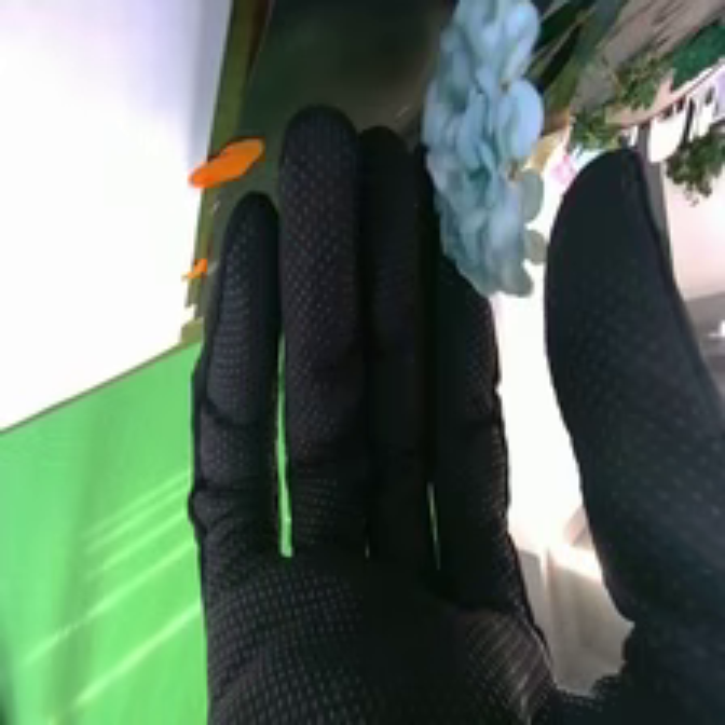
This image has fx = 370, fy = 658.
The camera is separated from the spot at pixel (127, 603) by 1.019 m.
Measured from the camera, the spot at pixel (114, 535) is 1.013 m away.
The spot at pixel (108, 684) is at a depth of 0.989 m.
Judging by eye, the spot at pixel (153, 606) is 1.046 m from the camera.
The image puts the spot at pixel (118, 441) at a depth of 1.028 m.
